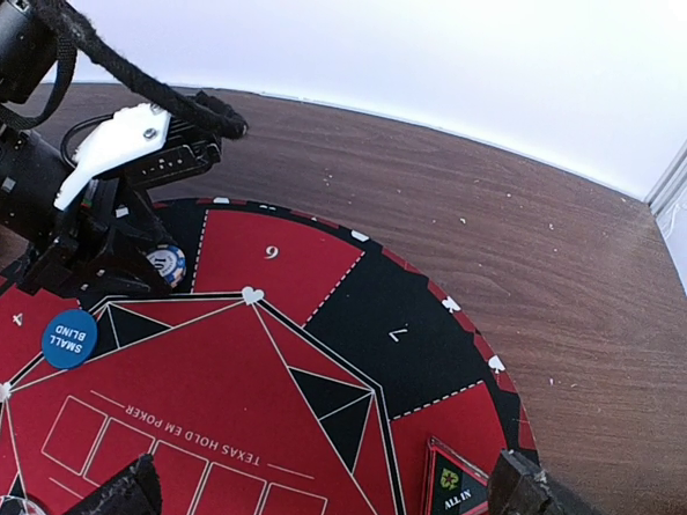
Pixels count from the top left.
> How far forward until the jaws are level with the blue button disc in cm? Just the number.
14.3
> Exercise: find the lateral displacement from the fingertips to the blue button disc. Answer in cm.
18.6 left
